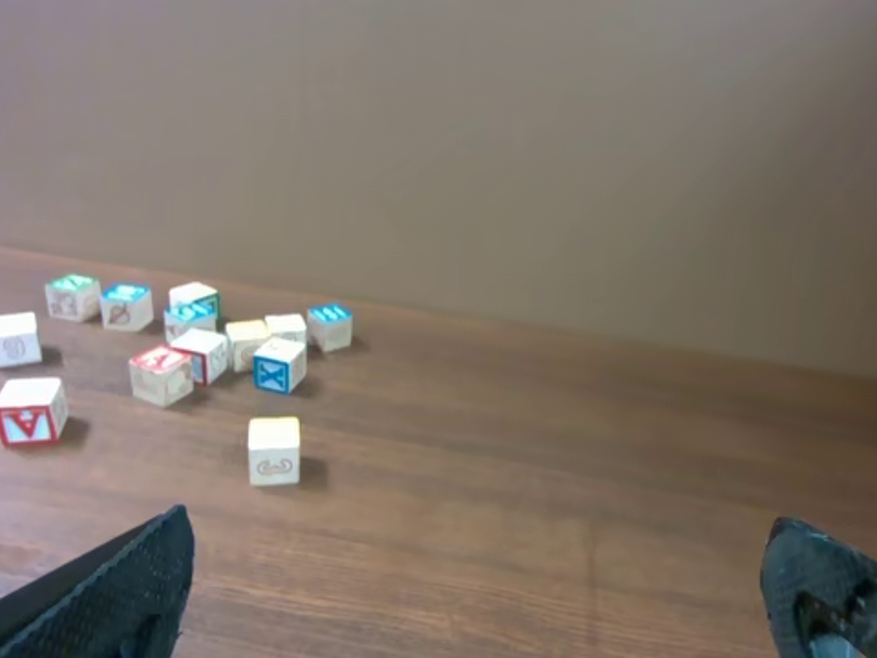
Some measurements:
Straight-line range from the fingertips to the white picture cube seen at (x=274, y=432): 12 inches.
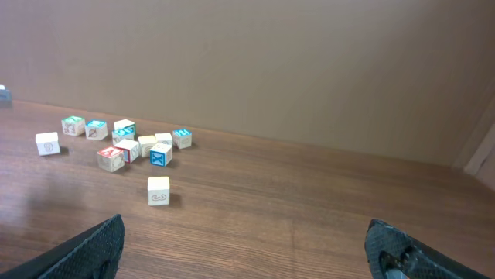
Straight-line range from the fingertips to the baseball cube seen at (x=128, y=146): 16 inches.
